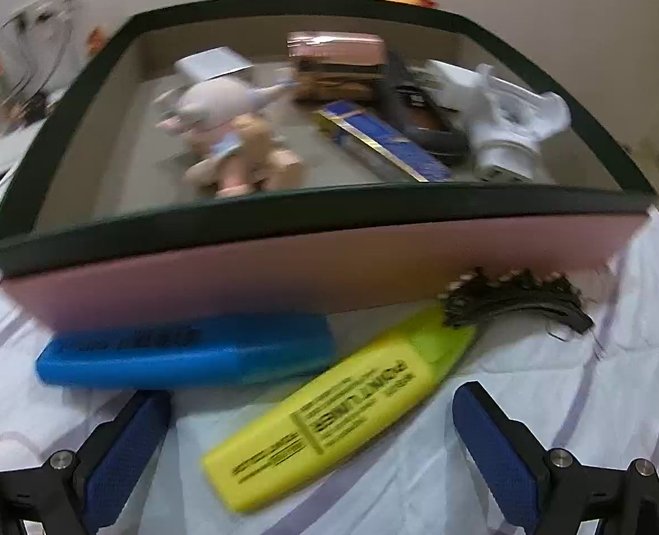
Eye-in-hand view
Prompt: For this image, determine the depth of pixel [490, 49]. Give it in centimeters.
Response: 21.8 centimeters

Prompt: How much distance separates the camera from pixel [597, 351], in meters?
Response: 0.127 meters

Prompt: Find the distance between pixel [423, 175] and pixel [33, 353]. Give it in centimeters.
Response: 18.3 centimeters

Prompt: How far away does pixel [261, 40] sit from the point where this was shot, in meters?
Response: 0.227 meters

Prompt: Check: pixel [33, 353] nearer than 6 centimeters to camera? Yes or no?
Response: No

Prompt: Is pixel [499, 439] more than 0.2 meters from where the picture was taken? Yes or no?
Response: No

